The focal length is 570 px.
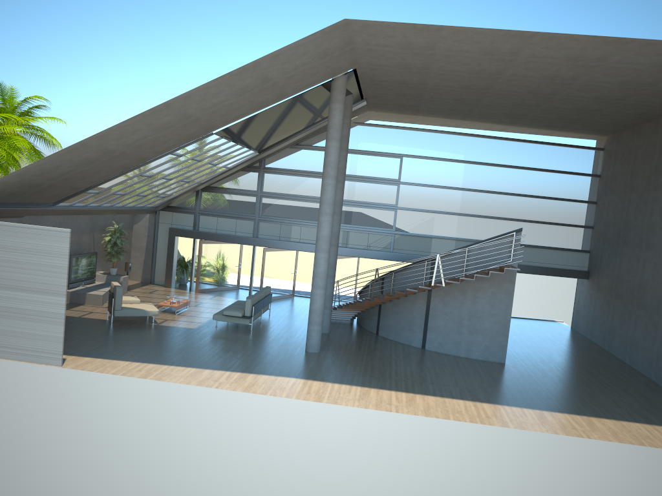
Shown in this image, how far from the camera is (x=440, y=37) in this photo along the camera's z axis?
10.9m

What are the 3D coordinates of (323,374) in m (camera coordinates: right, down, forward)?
(-0.16, 2.80, 12.71)

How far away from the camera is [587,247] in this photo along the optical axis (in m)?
20.9

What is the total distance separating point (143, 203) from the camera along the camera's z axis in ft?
64.9

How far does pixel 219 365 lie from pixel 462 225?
440 inches

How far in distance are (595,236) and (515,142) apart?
441 centimetres

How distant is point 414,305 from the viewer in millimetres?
16153

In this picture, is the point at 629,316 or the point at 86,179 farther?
the point at 629,316

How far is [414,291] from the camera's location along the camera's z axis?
48.3ft

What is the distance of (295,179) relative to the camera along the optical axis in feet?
67.7

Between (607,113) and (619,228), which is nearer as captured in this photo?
(607,113)

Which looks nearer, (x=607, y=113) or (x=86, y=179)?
(x=86, y=179)

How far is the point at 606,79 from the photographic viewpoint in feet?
41.9

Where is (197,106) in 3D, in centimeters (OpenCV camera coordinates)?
(-276, -294, 1186)

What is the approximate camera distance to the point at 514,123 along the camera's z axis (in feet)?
64.3

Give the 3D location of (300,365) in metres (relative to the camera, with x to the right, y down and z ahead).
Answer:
(-0.71, 2.71, 13.23)

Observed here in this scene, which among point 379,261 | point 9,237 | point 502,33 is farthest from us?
point 379,261

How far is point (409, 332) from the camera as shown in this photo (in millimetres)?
16253

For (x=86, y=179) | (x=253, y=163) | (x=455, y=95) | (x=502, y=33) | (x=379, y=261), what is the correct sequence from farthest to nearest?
(x=379, y=261)
(x=253, y=163)
(x=455, y=95)
(x=86, y=179)
(x=502, y=33)

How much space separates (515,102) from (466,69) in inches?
146

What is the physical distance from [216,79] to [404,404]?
7219 millimetres

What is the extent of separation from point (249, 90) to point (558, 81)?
7129mm

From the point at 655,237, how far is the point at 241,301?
481 inches
